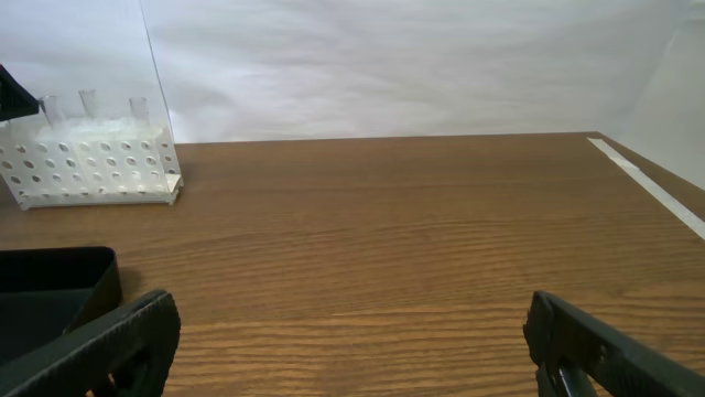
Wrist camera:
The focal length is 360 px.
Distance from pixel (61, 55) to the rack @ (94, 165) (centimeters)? 23.1 centimetres
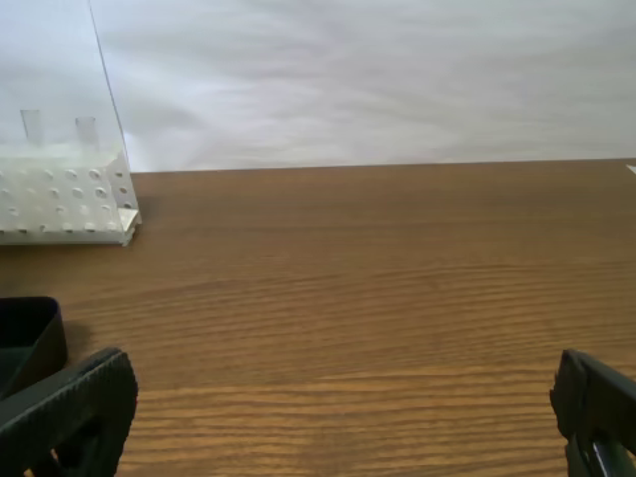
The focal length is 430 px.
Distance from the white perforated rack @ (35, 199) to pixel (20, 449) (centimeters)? 43.7 centimetres
